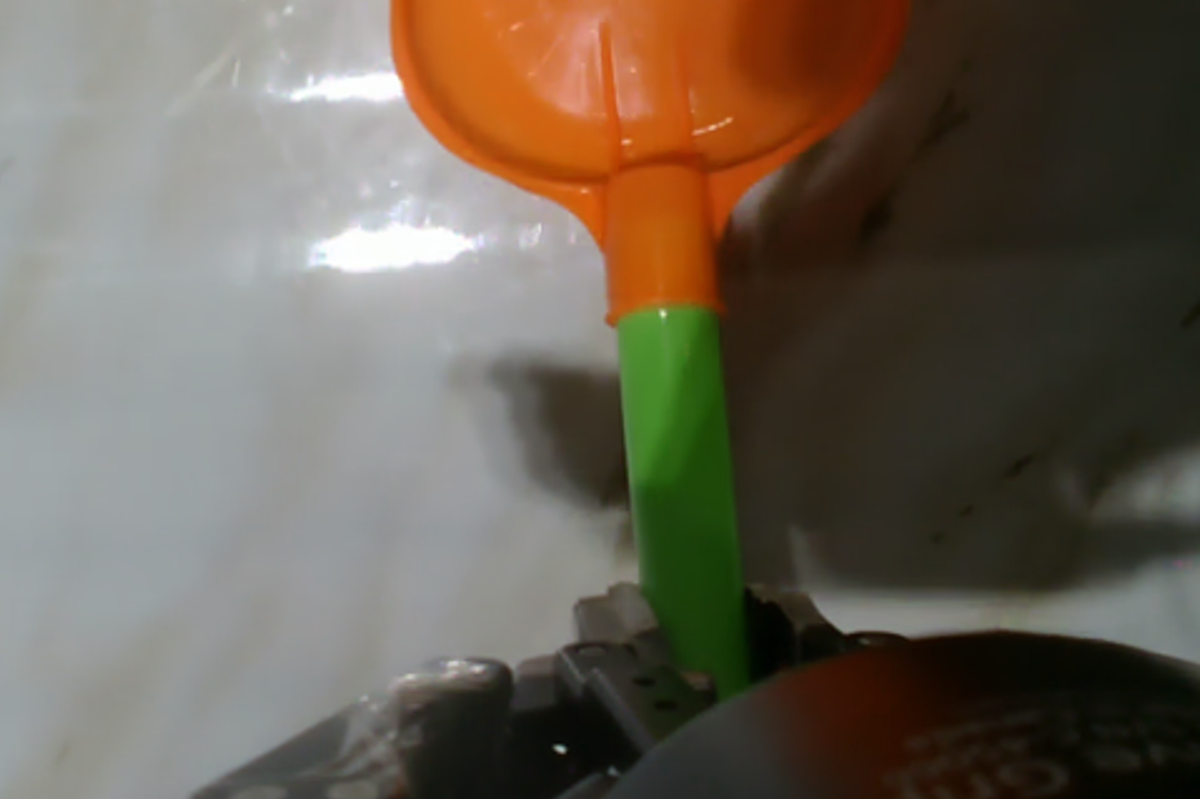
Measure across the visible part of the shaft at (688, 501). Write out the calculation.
Actual size ≈ 1.6 cm
Opposite edges: (632, 507), (732, 497)
Size in pixels = √((732 - 632)² + (507 - 497)²) = 100 px
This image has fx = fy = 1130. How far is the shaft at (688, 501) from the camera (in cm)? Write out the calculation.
Distance from the camera = focal length · actual size / size in pixels = 1130 · 1.6 / 100 = 18.1 cm
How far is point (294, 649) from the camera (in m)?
0.320
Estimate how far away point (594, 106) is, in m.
0.195
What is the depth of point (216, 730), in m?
0.328
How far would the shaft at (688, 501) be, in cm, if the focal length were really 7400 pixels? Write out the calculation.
Distance from the camera = focal length · actual size / size in pixels = 7400 · 1.6 / 100 = 118.4 cm
